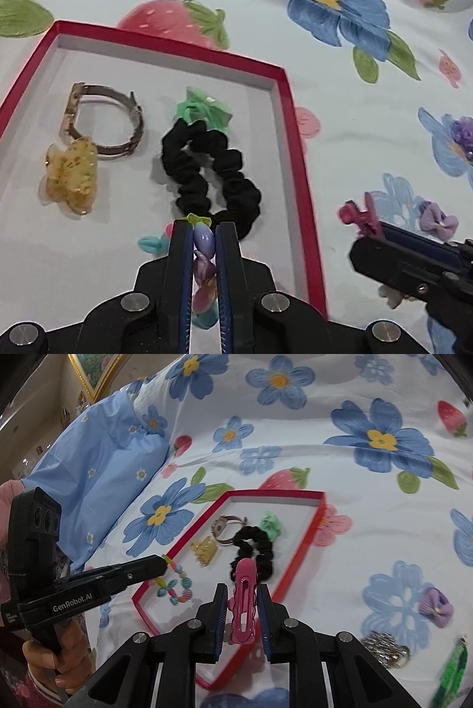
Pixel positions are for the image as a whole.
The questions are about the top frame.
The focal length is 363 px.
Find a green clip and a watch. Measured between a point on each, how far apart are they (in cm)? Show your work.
Green clip: at (205, 110), depth ≈ 27.6 cm
Watch: at (108, 122), depth ≈ 26.3 cm
Gap across the image ≈ 7.2 cm
Depth gap = 27.6 − 26.3 = 1.3 cm
Distance = √(gap across the image² + depth gap²) = √(7.2² + 1.3²) = 7.3 cm
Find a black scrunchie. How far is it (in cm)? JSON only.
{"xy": [205, 174], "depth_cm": 24.9}
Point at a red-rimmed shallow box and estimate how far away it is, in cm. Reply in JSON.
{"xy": [297, 166], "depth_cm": 25.7}
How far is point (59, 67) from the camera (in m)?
0.28
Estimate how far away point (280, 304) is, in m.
0.08
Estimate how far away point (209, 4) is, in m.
0.38
